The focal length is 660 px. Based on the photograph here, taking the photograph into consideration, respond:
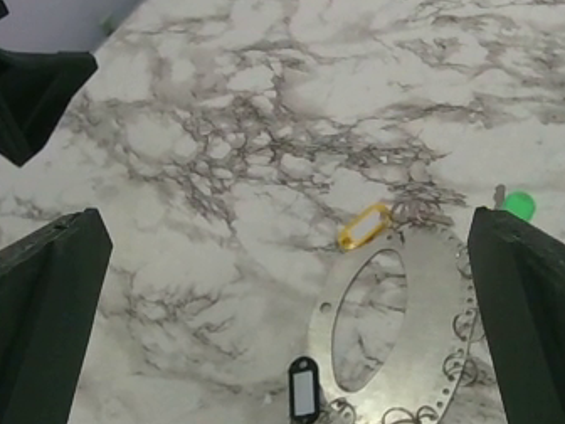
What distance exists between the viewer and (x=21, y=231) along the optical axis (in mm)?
699

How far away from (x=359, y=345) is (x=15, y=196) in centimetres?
44.4

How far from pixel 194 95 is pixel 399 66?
0.232 metres

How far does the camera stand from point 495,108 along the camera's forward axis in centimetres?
56.3

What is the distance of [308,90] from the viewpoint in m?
0.663

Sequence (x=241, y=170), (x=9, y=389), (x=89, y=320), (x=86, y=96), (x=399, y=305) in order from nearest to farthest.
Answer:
1. (x=9, y=389)
2. (x=89, y=320)
3. (x=399, y=305)
4. (x=241, y=170)
5. (x=86, y=96)

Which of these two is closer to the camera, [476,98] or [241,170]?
[476,98]

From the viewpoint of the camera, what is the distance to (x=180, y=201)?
0.639 m

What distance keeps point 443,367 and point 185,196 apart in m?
0.300

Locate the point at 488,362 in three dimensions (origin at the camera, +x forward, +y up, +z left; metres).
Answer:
(0.446, -0.100, -0.138)

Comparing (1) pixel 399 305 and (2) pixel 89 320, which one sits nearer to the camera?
(2) pixel 89 320

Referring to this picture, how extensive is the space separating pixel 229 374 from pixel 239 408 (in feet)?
0.094

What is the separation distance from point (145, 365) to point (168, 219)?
5.64 inches

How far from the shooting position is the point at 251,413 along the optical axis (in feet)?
1.606

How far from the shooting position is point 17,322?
0.112 m

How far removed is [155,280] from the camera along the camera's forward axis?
1.950 ft

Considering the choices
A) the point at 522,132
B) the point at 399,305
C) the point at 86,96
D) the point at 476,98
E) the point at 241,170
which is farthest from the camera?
the point at 86,96

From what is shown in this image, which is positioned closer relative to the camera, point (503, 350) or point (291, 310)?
point (503, 350)

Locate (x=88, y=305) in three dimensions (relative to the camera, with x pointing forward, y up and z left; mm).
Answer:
(145, -20, 41)

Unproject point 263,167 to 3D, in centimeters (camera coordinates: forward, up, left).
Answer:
(62.4, 4.3, 1.8)

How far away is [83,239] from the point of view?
0.463 feet

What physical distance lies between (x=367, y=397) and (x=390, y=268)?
101mm

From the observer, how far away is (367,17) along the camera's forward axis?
69.7cm
